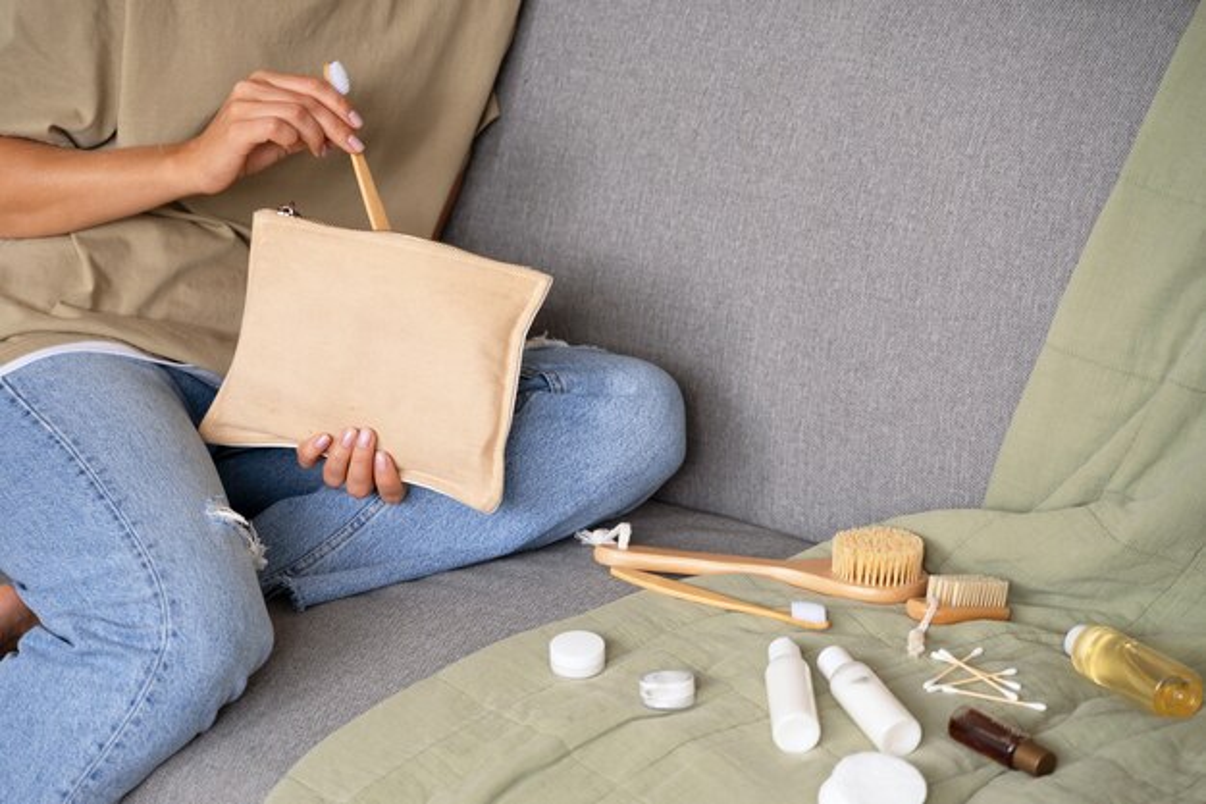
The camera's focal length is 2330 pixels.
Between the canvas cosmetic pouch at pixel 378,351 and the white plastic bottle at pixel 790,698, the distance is 0.42 m.
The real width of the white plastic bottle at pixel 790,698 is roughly 0.03 m.
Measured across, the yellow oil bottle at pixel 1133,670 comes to 0.04 m.
